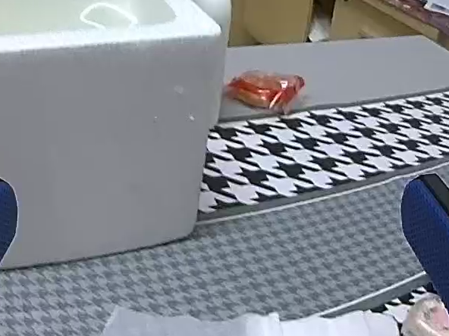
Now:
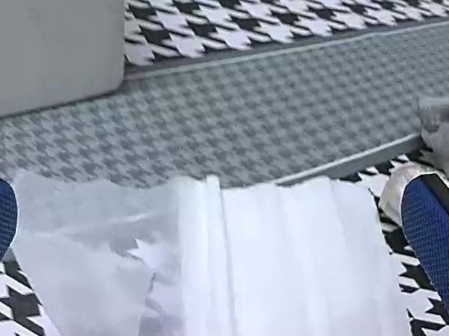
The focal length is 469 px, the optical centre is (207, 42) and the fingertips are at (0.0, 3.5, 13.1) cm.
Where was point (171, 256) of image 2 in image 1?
out of view
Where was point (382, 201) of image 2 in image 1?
[404, 327]
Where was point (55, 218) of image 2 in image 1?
out of view
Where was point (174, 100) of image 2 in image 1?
[237, 245]
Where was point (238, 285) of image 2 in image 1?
out of view
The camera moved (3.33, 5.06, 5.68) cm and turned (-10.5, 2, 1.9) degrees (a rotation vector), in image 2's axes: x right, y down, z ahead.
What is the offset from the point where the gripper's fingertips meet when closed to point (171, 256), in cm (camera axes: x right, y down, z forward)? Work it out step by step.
In image 1: out of view, so can't triangulate
Depth by eye ≈ 18.9 cm
Right of the camera ≈ -1.6 cm
Down from the camera ≈ 9.4 cm
From the fingertips = (right, down, depth) - fingertips = (-1.6, 9.4, 18.9) - (0.0, 3.5, 13.1) = (-1.6, 5.9, 5.8) cm
Between the fingers? no
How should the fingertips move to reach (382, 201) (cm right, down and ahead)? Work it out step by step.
In image 1: (404, 327)
Lens distortion: too large to triangulate
Depth by eye ≈ 20.7 cm
Right of the camera ≈ 8.5 cm
Down from the camera ≈ 7.7 cm
From the fingertips = (right, down, depth) - fingertips = (8.5, 7.7, 20.7) - (0.0, 3.5, 13.1) = (8.5, 4.2, 7.6) cm
Between the fingers? no
